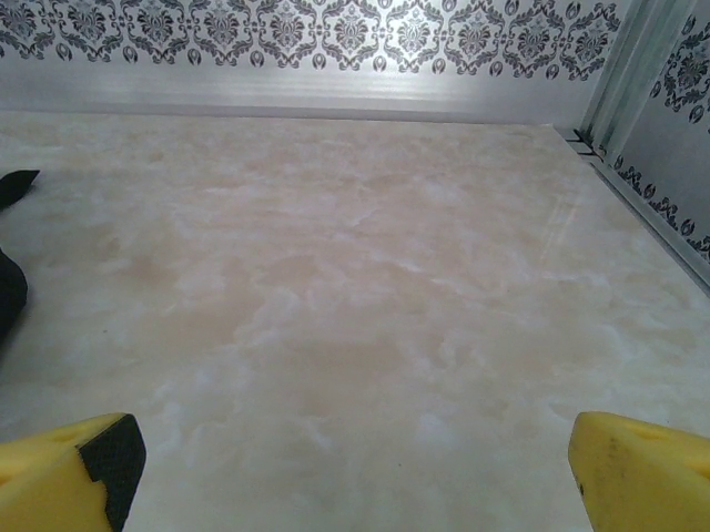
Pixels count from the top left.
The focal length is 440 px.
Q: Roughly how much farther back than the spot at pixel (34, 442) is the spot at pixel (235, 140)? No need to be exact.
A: 30 centimetres
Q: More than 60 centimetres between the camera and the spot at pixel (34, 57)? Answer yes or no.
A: no
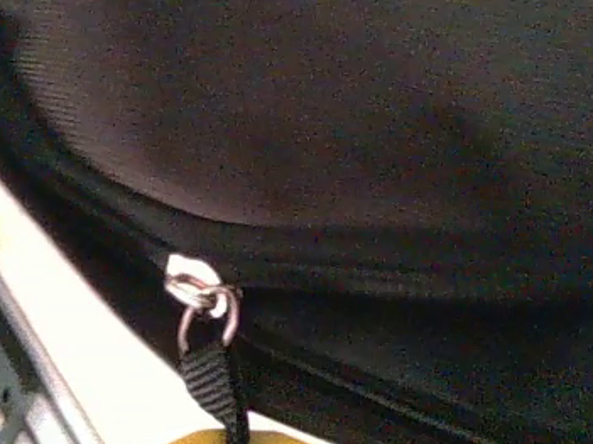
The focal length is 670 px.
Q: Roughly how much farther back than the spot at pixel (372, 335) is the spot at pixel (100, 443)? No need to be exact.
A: 17 centimetres
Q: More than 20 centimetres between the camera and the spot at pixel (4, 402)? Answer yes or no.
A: yes
